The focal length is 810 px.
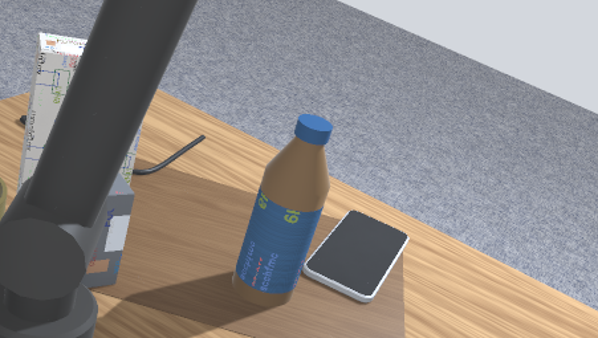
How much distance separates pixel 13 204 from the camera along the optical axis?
1.811ft

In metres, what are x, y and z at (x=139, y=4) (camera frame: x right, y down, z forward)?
(-0.091, -0.094, 0.470)

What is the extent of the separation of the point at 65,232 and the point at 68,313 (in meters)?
0.09

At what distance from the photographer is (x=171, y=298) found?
0.69m

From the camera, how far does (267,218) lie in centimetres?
68.7

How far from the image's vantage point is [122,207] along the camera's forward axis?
650 millimetres

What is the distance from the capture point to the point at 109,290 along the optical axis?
68.1 cm

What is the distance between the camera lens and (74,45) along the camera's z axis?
649mm

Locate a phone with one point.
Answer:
[357, 256]

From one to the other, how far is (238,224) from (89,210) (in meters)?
0.30

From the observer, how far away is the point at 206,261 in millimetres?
758

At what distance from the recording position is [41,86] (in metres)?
0.64

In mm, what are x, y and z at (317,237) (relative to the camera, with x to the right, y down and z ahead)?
(20, 73, 852)
